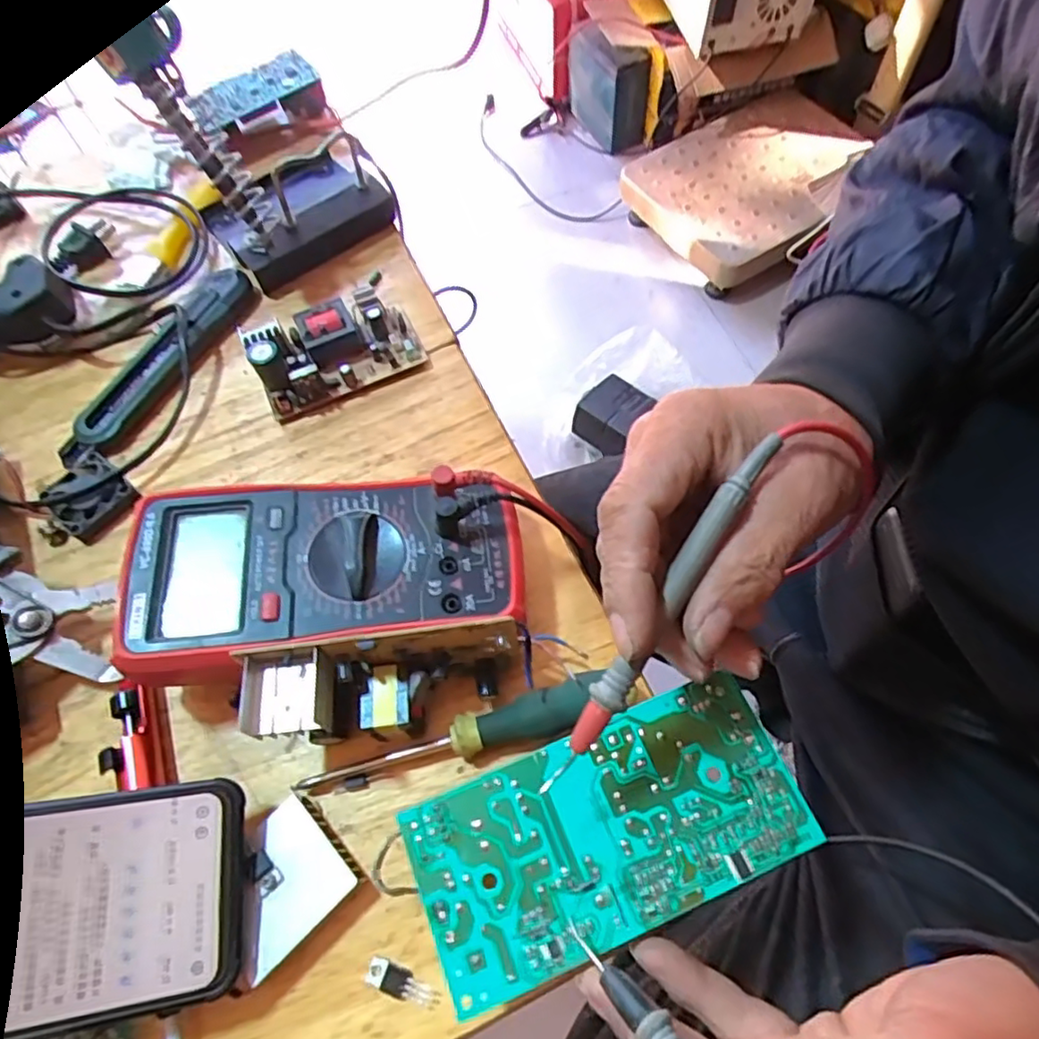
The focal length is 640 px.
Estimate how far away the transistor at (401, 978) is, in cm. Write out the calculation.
Edge pixels: (367, 967), (437, 1002)
Actual size: about 3.1 cm
Size in the image = sqrt((437 - 367)^2 + (1002 - 967)^2) = 78 px
Depth = focal length * actual size / size in the image = 640 * 3.1 / 78 = 25.4 cm
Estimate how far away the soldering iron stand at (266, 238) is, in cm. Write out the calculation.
Edge pixels: (148, 71), (278, 293)
Actual size: about 16.3 cm
Size in the image = sqrt((278 - 148)^2 + (293 - 71)^2) = 257 px
Depth = focal length * actual size / size in the image = 640 * 16.3 / 257 = 40.6 cm
